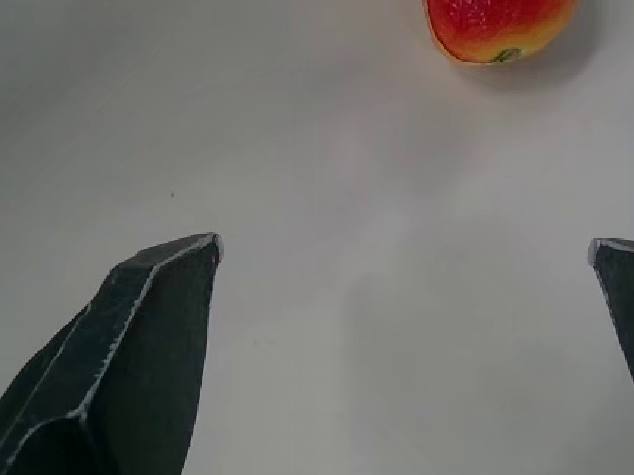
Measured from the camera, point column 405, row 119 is 16.8 cm away.
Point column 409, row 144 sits 16.7 cm from the camera.
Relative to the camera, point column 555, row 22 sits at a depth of 14.8 cm.
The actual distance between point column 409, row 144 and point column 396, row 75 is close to 2.2 cm.
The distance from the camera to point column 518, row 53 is 15.5 cm.
